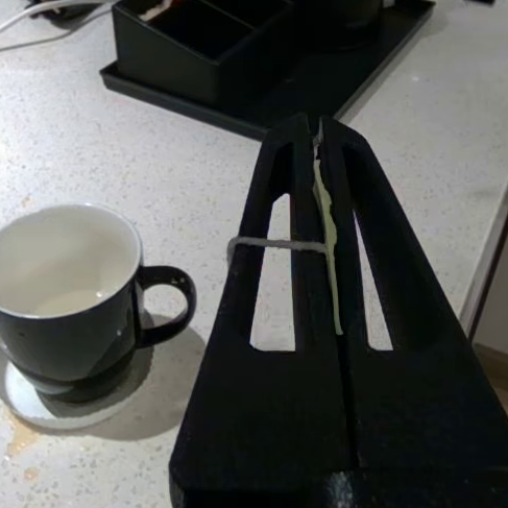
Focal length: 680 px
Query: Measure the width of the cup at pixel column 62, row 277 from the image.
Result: ~10 centimetres
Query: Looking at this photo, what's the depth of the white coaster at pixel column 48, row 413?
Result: ~41 centimetres
